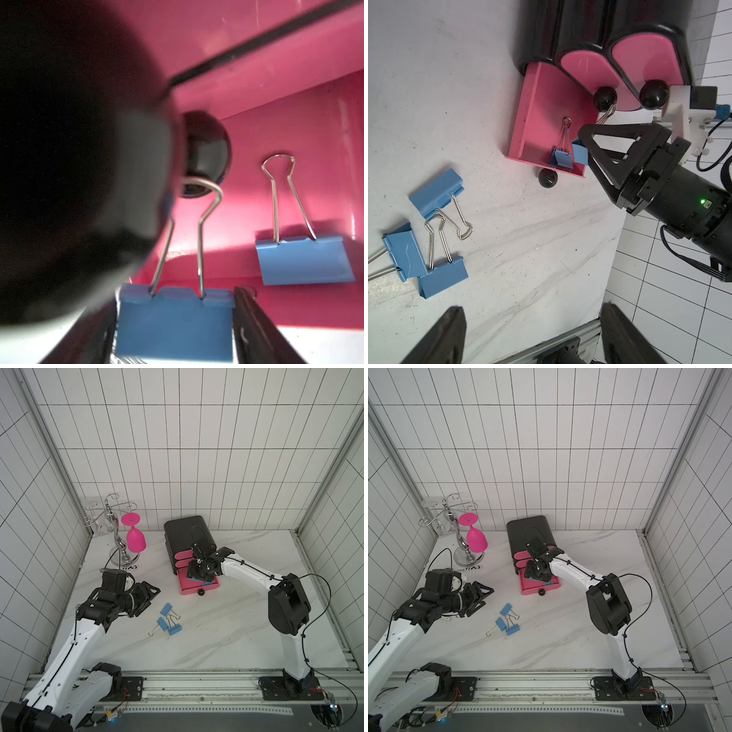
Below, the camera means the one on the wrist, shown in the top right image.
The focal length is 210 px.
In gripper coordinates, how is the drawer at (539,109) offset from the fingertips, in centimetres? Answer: Right 2.2 cm / up 4.5 cm / forward 27.5 cm.
